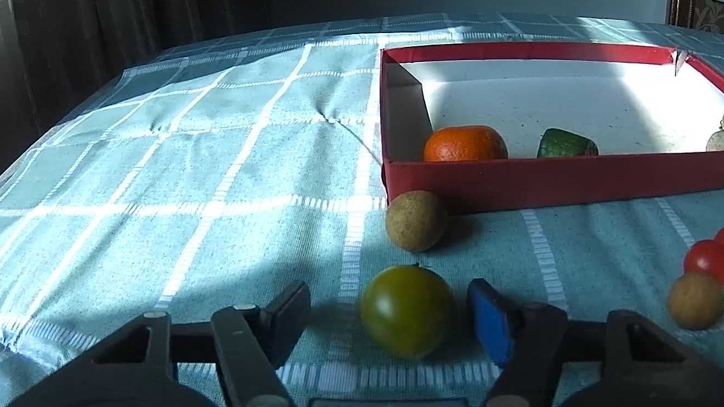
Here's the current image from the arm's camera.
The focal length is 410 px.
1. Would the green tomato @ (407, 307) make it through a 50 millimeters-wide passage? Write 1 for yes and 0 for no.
1
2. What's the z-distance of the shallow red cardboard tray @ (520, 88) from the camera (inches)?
The depth of the shallow red cardboard tray @ (520, 88) is 13.0 inches.
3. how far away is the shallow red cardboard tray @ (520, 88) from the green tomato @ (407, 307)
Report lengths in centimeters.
A string stretched from the green tomato @ (407, 307) to the shallow red cardboard tray @ (520, 88) would measure 25.5 centimeters.
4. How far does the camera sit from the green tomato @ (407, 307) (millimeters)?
In this image, the depth of the green tomato @ (407, 307) is roughly 133 millimeters.
